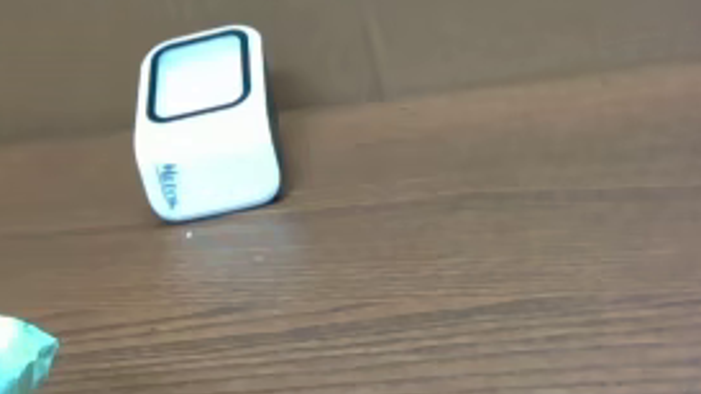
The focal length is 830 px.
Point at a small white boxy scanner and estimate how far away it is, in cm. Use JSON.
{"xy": [208, 131], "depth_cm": 53.1}
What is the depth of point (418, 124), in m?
0.597
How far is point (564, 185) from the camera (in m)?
0.478
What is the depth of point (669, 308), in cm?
36.6
